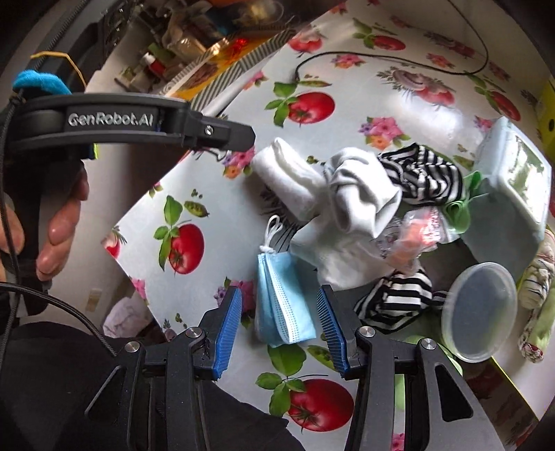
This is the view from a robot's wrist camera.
Along the viewing direction, how far away is the point at (380,245), in centimeters? A rough figure will do. Number only.
14
The point at (365,265) is how far from the point at (291,123), in centimeters? A rough figure will do. Number only.
20
closest to cam between the point at (299,358) and the point at (195,281)?
point at (299,358)
Judge whether the point at (365,265) lies more than 6 cm away from the camera.
yes
